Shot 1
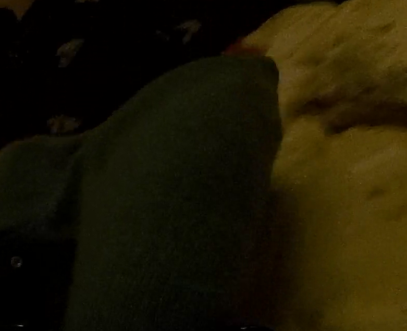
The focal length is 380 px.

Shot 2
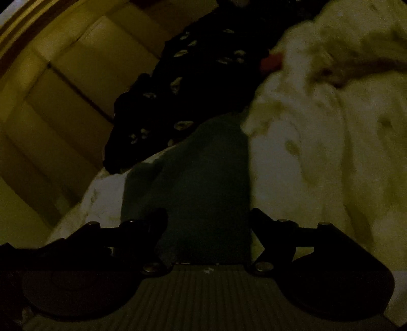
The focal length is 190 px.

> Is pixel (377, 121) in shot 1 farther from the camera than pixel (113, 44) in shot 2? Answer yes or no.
no
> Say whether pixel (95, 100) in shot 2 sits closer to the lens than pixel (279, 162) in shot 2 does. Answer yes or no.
no
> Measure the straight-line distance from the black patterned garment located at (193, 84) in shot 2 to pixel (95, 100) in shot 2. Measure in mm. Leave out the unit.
1339
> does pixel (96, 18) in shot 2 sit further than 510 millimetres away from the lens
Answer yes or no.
yes
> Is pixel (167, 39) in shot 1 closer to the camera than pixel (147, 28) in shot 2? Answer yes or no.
yes
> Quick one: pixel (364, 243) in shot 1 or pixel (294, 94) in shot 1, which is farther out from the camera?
pixel (294, 94) in shot 1
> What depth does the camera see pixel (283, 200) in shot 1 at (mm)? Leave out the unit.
292
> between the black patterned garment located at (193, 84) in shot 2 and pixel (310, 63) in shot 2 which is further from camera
black patterned garment located at (193, 84) in shot 2
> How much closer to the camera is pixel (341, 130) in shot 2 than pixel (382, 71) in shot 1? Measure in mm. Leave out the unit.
183
